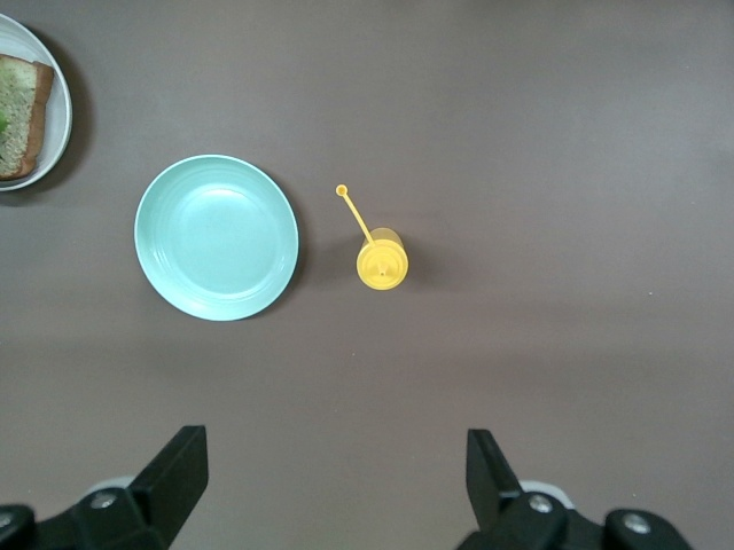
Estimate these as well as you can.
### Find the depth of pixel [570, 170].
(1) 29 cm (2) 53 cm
2

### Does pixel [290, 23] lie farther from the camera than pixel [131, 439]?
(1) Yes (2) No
2

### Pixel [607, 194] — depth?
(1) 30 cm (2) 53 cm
2

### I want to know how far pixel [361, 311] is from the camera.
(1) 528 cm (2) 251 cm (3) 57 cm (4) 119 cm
3

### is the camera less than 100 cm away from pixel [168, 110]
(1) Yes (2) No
1

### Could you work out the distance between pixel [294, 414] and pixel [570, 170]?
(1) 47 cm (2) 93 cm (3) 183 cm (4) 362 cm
1

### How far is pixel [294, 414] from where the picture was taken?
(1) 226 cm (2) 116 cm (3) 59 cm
3

